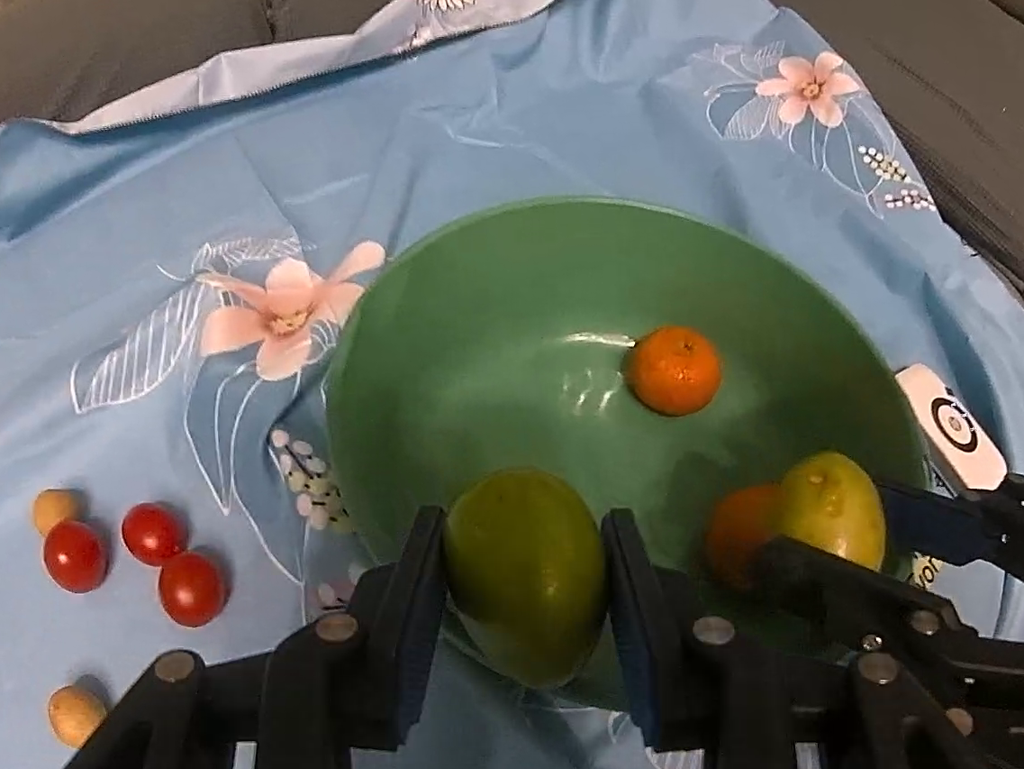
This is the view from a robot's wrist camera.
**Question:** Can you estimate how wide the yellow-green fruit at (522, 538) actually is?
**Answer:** It's about 3.0 cm across.

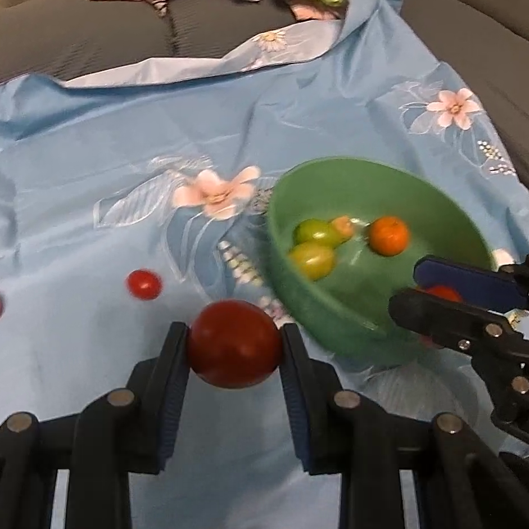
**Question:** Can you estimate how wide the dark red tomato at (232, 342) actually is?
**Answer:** It's about 3.0 cm across.

